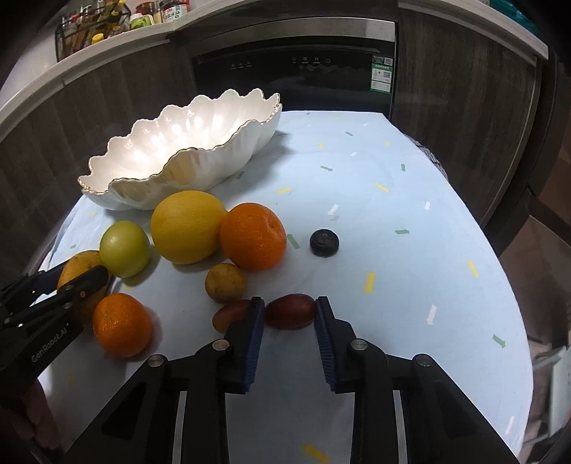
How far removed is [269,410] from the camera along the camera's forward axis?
9.2cm

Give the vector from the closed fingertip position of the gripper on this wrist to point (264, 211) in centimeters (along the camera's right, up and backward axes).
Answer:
(-1.7, 5.9, -1.1)

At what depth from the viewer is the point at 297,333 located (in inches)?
4.78

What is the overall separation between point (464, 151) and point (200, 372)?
0.552 meters

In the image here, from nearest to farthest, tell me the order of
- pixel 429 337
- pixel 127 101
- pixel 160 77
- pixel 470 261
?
pixel 429 337
pixel 470 261
pixel 127 101
pixel 160 77

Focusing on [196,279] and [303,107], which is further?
[303,107]

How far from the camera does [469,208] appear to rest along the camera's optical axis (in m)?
0.413

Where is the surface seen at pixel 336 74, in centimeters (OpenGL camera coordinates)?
(10.4, 37.2, -36.2)

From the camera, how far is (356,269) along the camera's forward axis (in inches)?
5.71

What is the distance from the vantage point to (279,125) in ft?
1.073

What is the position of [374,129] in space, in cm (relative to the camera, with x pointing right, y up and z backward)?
(13.5, 18.4, -29.3)

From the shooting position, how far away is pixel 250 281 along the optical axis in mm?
147

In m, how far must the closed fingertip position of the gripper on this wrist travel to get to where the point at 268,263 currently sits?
0.030

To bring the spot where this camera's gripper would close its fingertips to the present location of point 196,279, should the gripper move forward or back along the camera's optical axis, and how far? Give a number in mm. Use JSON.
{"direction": "forward", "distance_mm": 21}

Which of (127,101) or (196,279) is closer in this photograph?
(196,279)

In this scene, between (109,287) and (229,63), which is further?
(229,63)

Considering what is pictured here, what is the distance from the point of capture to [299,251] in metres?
0.160

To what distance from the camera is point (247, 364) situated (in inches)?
2.77

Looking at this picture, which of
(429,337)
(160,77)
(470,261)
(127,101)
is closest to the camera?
(429,337)

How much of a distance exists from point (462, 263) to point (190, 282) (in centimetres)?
21.1

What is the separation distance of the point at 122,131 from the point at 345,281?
2.191 ft

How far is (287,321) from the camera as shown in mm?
114

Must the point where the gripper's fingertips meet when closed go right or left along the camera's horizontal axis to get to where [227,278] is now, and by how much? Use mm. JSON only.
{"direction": "left", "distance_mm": 38}

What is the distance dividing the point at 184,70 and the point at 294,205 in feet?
2.258

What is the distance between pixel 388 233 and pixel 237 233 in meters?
0.115

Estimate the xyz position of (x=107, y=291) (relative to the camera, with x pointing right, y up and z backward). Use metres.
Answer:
(-0.163, -0.041, -0.146)

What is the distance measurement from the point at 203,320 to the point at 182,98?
73.5cm
